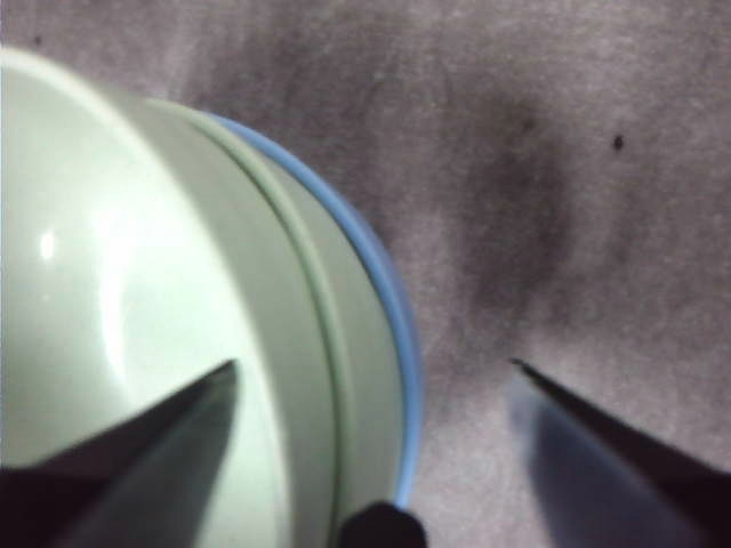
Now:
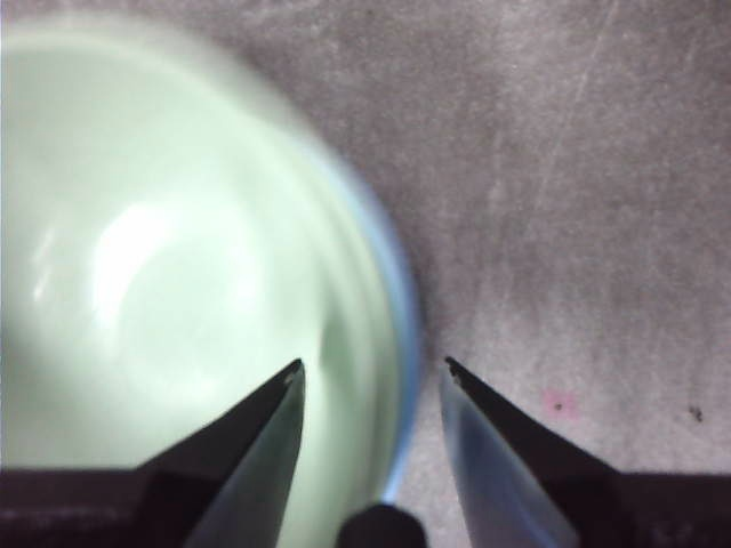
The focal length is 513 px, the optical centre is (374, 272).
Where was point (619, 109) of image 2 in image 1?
out of view
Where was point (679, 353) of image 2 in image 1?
out of view
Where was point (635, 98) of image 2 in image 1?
out of view
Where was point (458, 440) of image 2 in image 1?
on the gripper
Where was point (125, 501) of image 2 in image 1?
on the gripper
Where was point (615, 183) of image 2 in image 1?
out of view
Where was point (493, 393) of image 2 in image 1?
on the gripper
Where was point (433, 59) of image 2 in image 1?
out of view
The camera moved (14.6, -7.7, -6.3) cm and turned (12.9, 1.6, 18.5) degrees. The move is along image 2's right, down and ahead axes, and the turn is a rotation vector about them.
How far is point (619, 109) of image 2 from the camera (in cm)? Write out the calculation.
Match in image 1: out of view, so can't triangulate
Depth ≈ 15.8 cm
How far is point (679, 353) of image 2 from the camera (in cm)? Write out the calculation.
Match in image 1: out of view, so can't triangulate
Depth ≈ 15.3 cm
